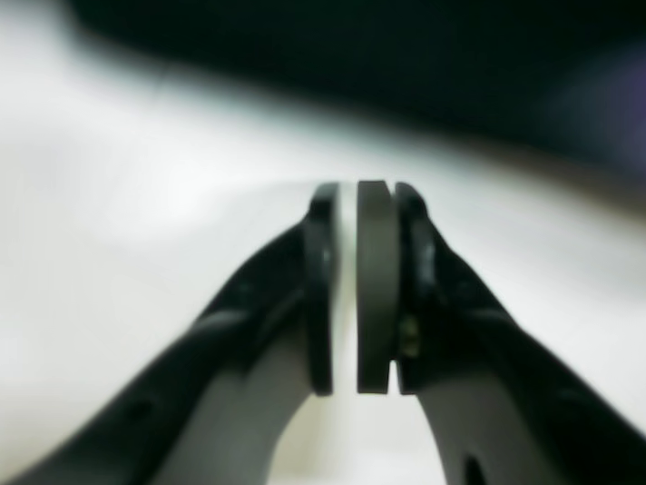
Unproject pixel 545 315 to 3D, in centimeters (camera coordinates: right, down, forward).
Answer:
(5.9, 1.9, 12.6)

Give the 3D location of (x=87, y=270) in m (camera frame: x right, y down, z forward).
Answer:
(-0.066, 0.008, 0.145)

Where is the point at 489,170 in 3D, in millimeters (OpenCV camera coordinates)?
(43, -19, 125)

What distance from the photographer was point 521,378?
0.205ft

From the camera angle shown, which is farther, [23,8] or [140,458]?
[23,8]

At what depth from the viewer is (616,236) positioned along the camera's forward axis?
12.0 cm

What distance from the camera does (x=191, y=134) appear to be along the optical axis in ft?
0.428

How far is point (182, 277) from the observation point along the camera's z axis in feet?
0.455

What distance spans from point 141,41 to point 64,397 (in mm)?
106

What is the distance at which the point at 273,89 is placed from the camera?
0.126 metres

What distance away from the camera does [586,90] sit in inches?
4.62

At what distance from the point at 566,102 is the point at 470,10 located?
0.108 feet

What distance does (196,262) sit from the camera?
13.7 centimetres

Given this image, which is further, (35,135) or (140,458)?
(35,135)

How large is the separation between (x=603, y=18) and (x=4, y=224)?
0.170 metres

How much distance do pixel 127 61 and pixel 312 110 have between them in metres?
0.049

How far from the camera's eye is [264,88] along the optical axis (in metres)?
0.126

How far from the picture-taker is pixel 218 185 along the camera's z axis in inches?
5.19

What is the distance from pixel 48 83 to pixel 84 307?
0.062m
